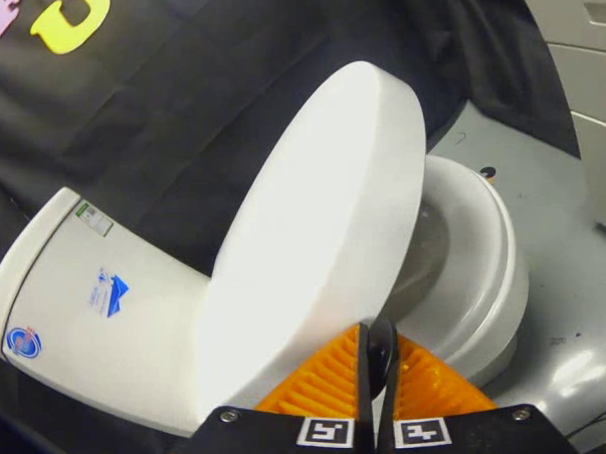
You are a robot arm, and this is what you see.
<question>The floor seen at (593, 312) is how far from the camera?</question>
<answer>409mm.</answer>
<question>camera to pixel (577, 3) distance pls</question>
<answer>139mm.</answer>
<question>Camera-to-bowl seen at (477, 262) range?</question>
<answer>250mm.</answer>
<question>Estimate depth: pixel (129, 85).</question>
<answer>846mm.</answer>
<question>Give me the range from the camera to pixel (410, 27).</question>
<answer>895mm.</answer>
